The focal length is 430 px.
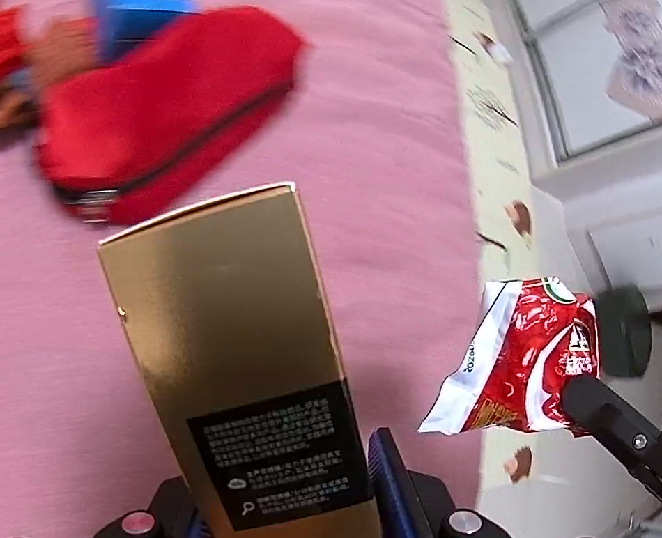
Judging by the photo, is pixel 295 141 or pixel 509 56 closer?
pixel 295 141

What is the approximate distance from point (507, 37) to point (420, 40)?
1.493 metres

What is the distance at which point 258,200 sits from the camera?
0.068 m

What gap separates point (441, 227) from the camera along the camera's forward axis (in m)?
0.354

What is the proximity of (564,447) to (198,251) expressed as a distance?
157.5cm

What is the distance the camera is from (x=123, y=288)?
6.6 cm

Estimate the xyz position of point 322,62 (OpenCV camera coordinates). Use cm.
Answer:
(-0.4, -17.2, 32.5)

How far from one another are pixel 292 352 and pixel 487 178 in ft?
4.316

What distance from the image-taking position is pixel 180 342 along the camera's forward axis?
0.222 feet

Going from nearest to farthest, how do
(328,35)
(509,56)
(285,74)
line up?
(285,74)
(328,35)
(509,56)

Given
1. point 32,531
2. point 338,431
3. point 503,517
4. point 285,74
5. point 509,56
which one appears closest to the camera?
point 338,431

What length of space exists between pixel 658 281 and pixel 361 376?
1.532m

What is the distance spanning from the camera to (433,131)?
0.376 m

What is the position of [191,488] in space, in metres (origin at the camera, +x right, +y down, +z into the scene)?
(-0.026, 0.041, 0.071)

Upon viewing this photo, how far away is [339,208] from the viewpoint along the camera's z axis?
300 mm

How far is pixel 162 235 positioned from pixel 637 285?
173.8cm

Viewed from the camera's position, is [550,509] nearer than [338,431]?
No

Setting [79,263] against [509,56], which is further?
[509,56]

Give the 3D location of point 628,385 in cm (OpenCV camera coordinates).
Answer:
(142.8, 48.2, 161.7)

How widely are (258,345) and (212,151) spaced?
0.663 ft

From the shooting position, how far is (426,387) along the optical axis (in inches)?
12.19

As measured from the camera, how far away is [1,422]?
167mm

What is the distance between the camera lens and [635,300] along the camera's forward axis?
4.077 ft
